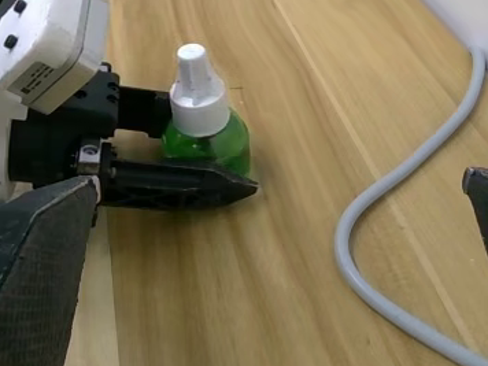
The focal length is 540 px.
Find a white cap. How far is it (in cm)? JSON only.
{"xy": [200, 106], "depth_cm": 27.8}
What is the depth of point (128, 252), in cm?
26.8
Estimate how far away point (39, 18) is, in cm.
21.2
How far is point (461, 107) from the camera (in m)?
0.325
